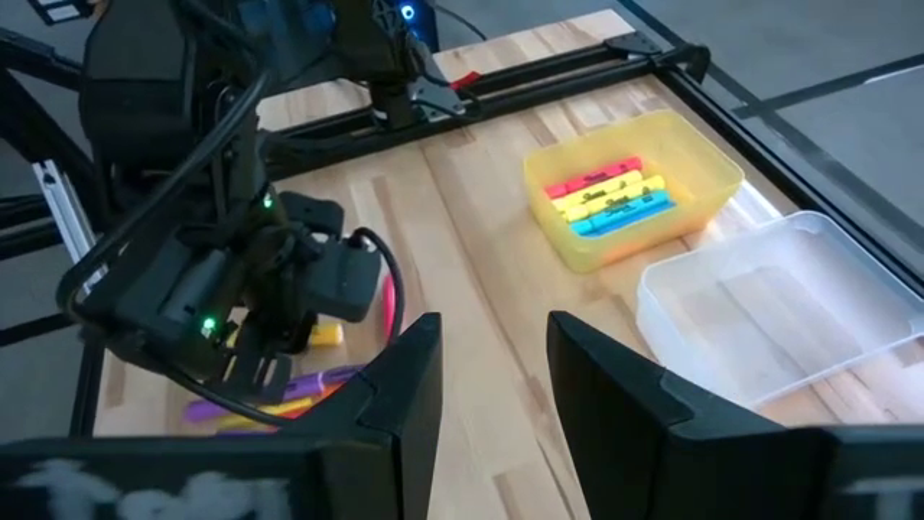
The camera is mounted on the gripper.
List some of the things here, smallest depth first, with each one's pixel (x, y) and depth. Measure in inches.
clear plastic container: [754, 318], 16.8 in
yellow plastic container: [700, 178], 19.3 in
blue marker: [654, 202], 19.5 in
yellow marker: [586, 210], 19.6 in
yellow marker: [581, 197], 19.9 in
red marker: [633, 163], 21.0 in

